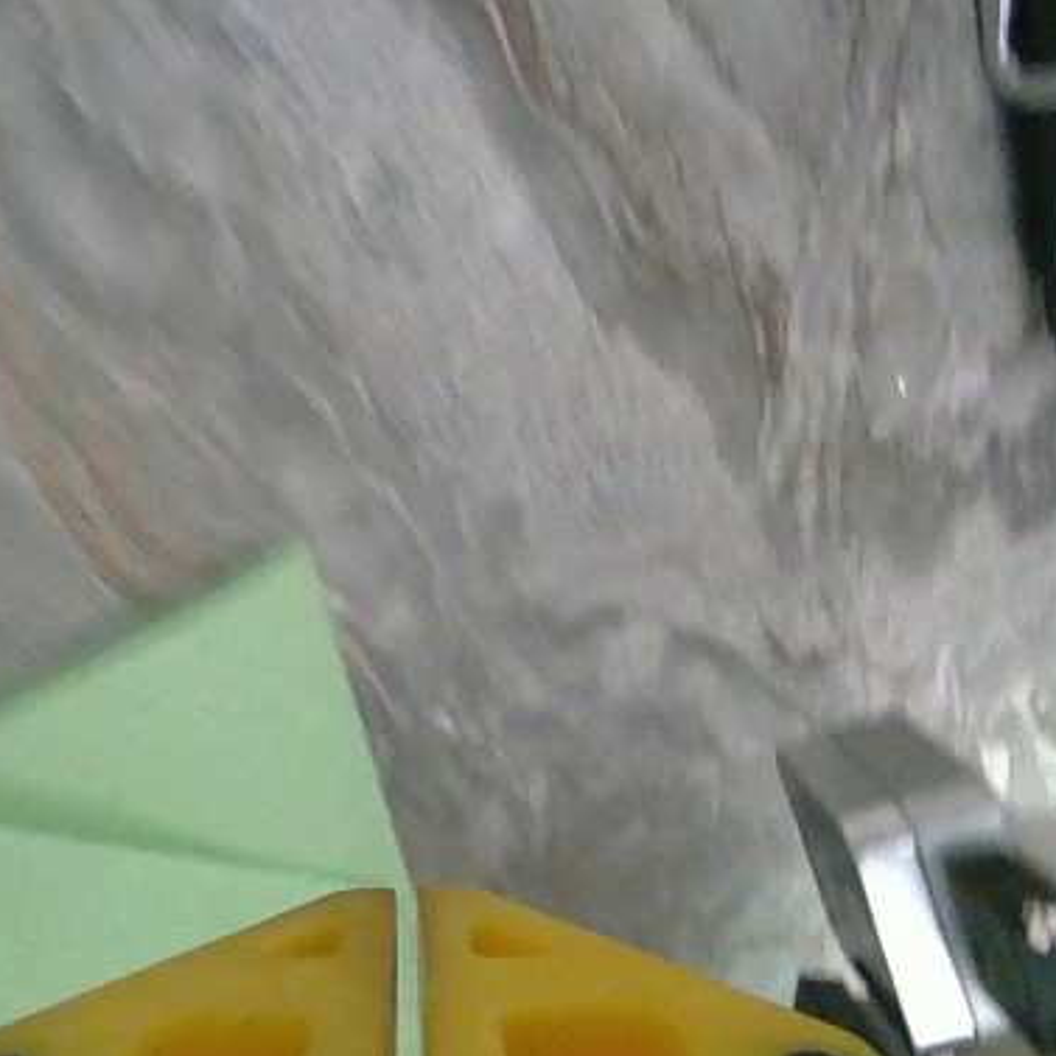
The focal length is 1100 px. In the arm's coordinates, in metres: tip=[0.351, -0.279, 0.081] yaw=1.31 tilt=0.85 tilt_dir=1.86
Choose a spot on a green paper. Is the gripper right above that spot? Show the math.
Green paper: at (177, 791)
Going straight down, the gripper lands at: (49, 794)
Offset right in the picture ≈ 0.019 m
Offset up in the picture ≈ -0.003 m
Picture right, in the arm's axes = (cos(yaw), sin(yaw)) = (cos(1.31), sin(1.31)) = (0.258, 0.966)
Picture up, in the arm's axes = (-sin(yaw), cos(yaw)) = (-0.966, 0.258)
Move = offset right × picture right + offset up × picture up = 0.019 × (0.258, 0.966) + (-0.003) × (-0.966, 0.258) = (0.008, 0.018) m
New position = tip + move = (0.351, -0.279) + (0.008, 0.018) = (0.359, -0.261) m
Length of the move = √(0.008² + 0.018²) = 0.01970 m
Lined up (within 0.02 m)? 0.01970 < 0.02, so yes
